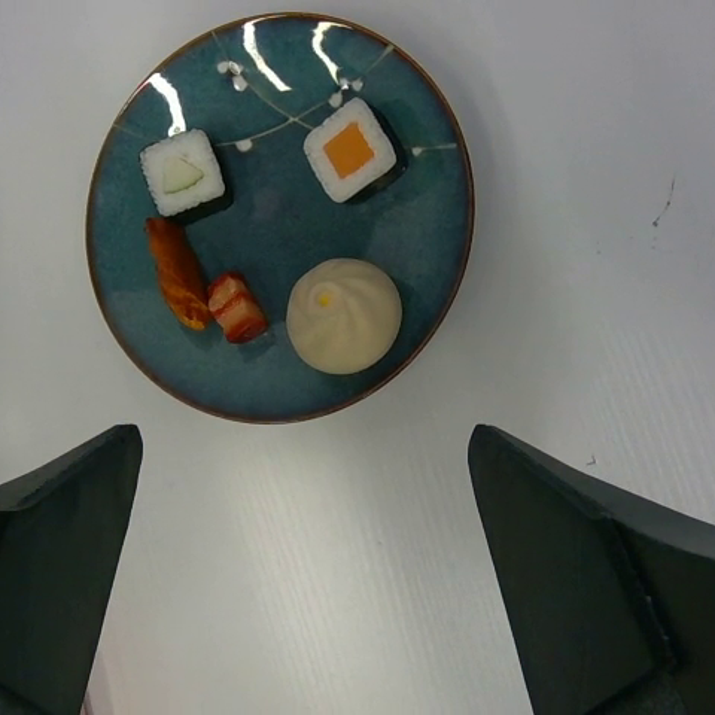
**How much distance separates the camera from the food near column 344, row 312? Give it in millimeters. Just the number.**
273

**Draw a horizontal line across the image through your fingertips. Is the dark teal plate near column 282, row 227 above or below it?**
above

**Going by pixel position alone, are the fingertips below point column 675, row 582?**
no

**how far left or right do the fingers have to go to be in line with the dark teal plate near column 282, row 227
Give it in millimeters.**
13 to the left

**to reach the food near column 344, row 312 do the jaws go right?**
yes

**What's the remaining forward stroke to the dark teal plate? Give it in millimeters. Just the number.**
186

